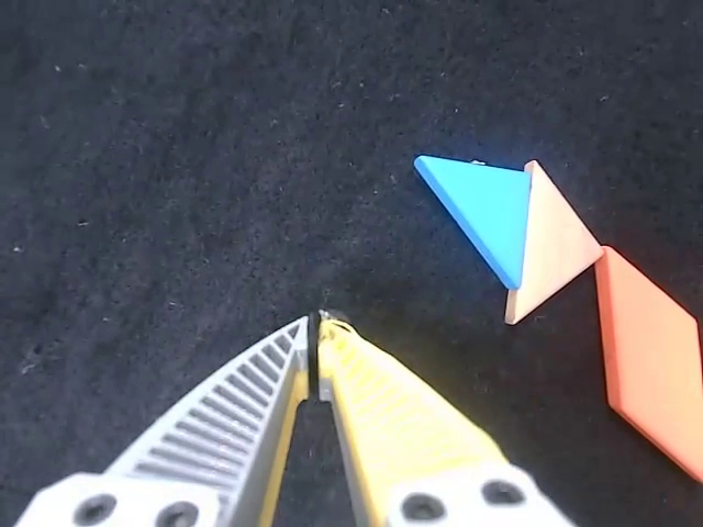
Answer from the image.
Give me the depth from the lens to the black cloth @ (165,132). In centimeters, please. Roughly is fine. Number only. 15
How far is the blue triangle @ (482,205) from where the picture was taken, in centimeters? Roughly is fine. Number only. 15
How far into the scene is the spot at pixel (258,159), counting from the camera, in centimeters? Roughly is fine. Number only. 16
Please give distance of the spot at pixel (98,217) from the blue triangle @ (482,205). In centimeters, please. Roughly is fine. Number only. 11
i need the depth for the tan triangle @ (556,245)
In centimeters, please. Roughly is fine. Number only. 15
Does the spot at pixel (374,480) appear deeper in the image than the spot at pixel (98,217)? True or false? False.
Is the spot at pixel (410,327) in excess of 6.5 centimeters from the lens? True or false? True.
